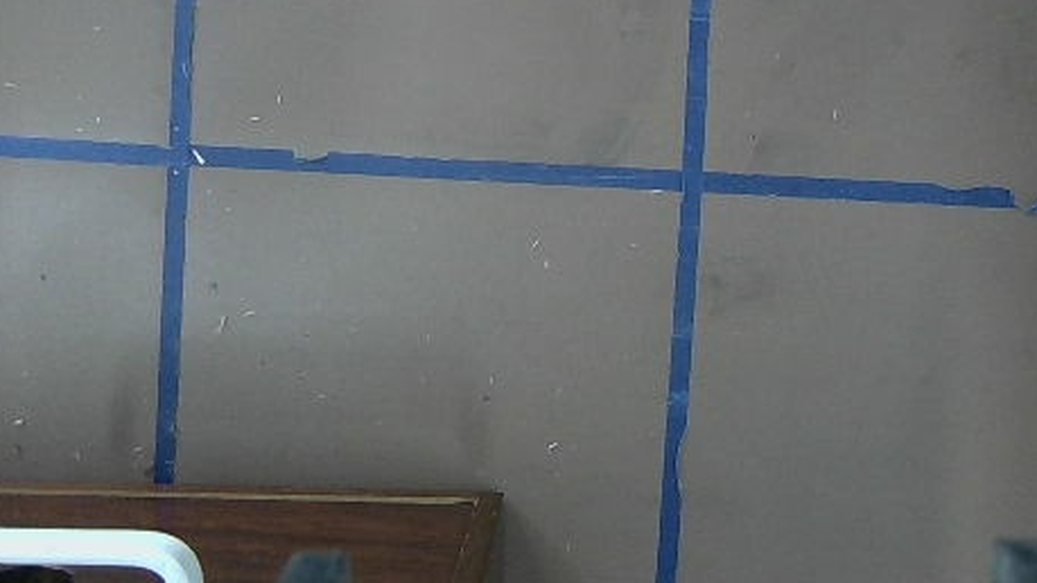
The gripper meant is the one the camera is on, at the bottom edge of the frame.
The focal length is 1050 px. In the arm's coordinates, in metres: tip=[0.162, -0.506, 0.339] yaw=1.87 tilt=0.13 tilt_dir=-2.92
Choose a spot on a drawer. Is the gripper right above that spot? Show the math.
Drawer: pixel (405, 577)
Where the gripper would land: (611, 334)
Gap right in the picture ≈ -0.085 m
Gap up in the picture ≈ -0.084 m
Picture right, in the arm's axes = (cos(yaw), sin(yaw)) = (cos(1.87), sin(1.87)) = (-0.295, 0.956)
Picture up, in the arm's axes = (-sin(yaw), cos(yaw)) = (-0.956, -0.295)
Move = gap right × picture right + gap up × picture up = -0.085 × (-0.295, 0.956) + (-0.084) × (-0.956, -0.295) = (0.105, -0.056) m
Target = tip + move = (0.162, -0.506) + (0.105, -0.056) = (0.267, -0.562) m
Distance to move = √(0.105² + (-0.056)²) = 0.119 m
Lined up (within 0.02 m)? 0.119 ≥ 0.02, so no
